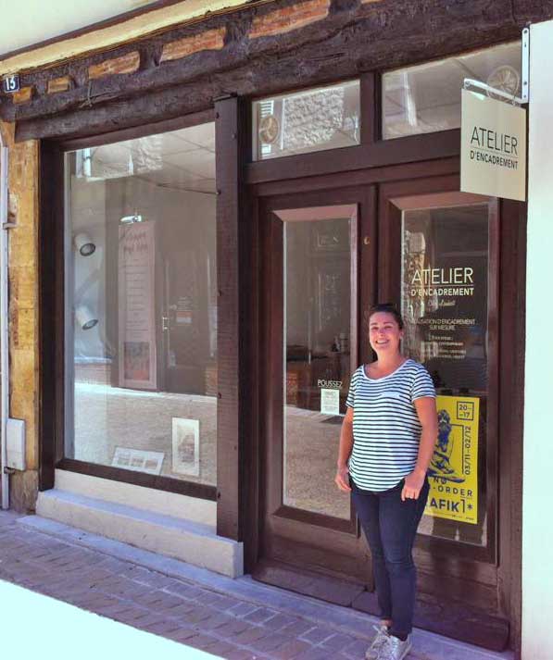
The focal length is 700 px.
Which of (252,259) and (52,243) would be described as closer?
(252,259)

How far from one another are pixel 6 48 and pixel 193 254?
2438 mm

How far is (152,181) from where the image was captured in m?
6.00

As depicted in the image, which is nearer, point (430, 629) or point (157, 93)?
point (430, 629)

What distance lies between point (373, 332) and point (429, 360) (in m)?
0.67

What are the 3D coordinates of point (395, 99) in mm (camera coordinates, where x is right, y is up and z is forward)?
(710, 1381, 4215)

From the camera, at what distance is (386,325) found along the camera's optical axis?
11.7 ft

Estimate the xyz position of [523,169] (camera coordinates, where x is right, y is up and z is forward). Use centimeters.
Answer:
(123, 79, 349)

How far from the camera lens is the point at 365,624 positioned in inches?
157

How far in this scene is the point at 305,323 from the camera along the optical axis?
4664mm

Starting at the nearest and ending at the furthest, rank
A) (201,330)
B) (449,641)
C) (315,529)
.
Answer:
1. (449,641)
2. (315,529)
3. (201,330)

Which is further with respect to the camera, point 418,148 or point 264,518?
point 264,518

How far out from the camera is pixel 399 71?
4.19 metres

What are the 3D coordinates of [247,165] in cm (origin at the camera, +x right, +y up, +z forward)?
(-19, 111, 476)

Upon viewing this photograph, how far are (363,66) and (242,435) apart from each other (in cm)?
246

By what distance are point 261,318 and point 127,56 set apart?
223 centimetres

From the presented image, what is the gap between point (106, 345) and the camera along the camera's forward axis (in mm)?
6238

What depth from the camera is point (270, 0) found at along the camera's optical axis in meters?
4.34

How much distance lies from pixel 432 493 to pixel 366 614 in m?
0.81

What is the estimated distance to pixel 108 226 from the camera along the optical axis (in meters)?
6.22

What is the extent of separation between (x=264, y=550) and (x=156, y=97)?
3.32m

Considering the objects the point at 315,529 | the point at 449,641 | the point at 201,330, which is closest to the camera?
the point at 449,641

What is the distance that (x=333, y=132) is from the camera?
175 inches
